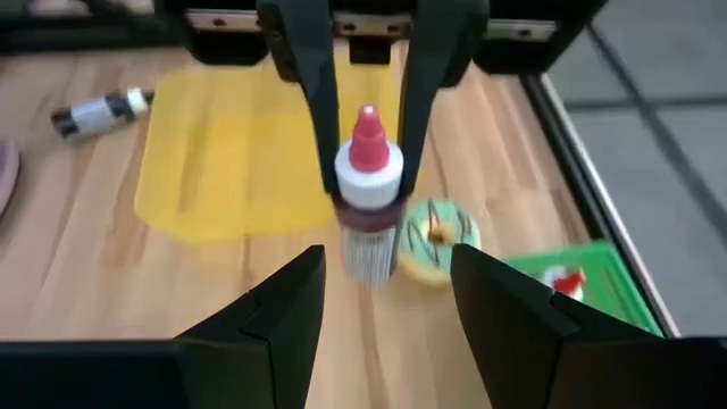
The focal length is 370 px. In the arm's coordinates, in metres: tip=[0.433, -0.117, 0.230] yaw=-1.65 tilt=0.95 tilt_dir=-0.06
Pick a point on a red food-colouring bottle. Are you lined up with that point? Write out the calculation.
Red food-colouring bottle: pixel (369, 158)
Where the gripper would land if lowered vertically: (383, 379)
Gap right in the image: about -0.007 m
Gap up in the image: about 0.041 m
Image right, in the arm's axes = (cos(yaw), sin(yaw)) = (cos(-1.65), sin(-1.65)) = (-0.079, -0.997)
Image up, in the arm's axes = (-sin(yaw), cos(yaw)) = (0.997, -0.079)
Move = gap right * image right + gap up * image up = -0.007 * (-0.079, -0.997) + 0.041 * (0.997, -0.079) = (0.041, 0.004) m
Target = tip + move = (0.433, -0.117) + (0.041, 0.004) = (0.474, -0.113) m
Distance to move = sqrt(0.041^2 + 0.004^2) = 0.041 m
Lined up (within 0.02 m)? 0.041 >= 0.02, so no
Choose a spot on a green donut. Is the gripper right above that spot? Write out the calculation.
Green donut: pixel (440, 226)
Where the gripper would land if lowered vertically: (383, 379)
Gap right in the image: about 0.057 m
Gap up in the image: about 0.129 m
Image right, in the arm's axes = (cos(yaw), sin(yaw)) = (cos(-1.65), sin(-1.65)) = (-0.079, -0.997)
Image up, in the arm's axes = (-sin(yaw), cos(yaw)) = (0.997, -0.079)
Move = gap right * image right + gap up * image up = 0.057 * (-0.079, -0.997) + 0.129 * (0.997, -0.079) = (0.124, -0.067) m
Target = tip + move = (0.433, -0.117) + (0.124, -0.067) = (0.557, -0.184) m
Distance to move = sqrt(0.124^2 + (-0.067)^2) = 0.141 m
Lined up (within 0.02 m)? 0.141 >= 0.02, so no
